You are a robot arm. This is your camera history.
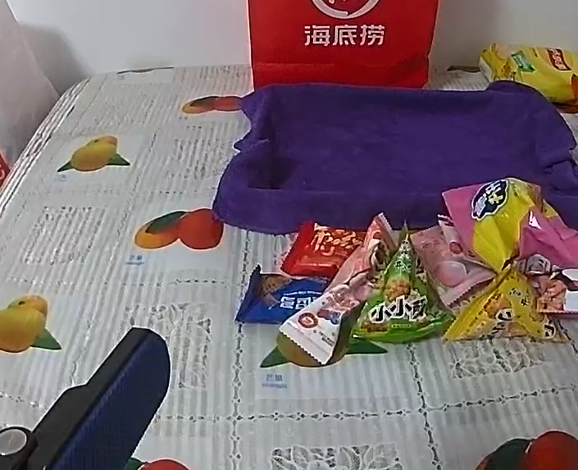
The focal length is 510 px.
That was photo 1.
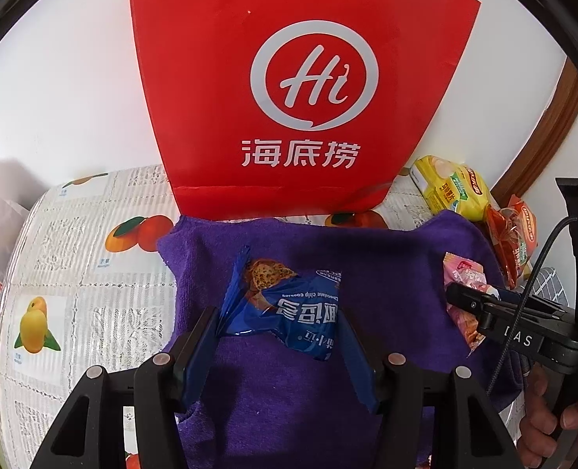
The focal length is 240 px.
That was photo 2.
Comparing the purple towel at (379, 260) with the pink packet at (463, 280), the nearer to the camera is the pink packet.
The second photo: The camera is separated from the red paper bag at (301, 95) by 14 cm.
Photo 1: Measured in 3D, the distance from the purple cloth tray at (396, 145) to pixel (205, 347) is 31 cm.
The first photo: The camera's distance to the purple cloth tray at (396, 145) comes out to 53 cm.
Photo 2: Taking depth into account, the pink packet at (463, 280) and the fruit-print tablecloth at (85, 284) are 35 cm apart.
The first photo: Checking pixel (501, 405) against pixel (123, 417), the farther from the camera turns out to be pixel (501, 405).
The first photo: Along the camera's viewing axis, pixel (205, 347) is 35 cm out.
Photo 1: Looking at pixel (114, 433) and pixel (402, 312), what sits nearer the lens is pixel (114, 433).
